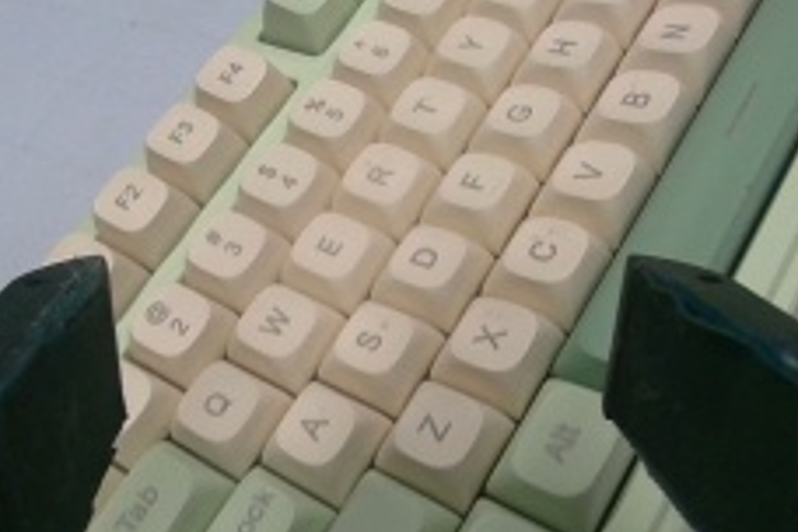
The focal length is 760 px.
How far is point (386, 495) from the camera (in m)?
0.12
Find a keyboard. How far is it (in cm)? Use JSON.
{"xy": [491, 113], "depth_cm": 15.3}
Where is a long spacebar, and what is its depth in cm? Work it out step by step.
Pixel: (708, 197)
Edge pixels: (686, 132), (774, 183)
Size in pixels = √((774 - 686)² + (183 - 132)²) = 102 px
Actual size ≈ 1.8 cm
Depth = focal length × actual size / size in pixels = 760 × 1.8 / 102 = 13.4 cm
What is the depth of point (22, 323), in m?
0.09
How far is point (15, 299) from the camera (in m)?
0.09
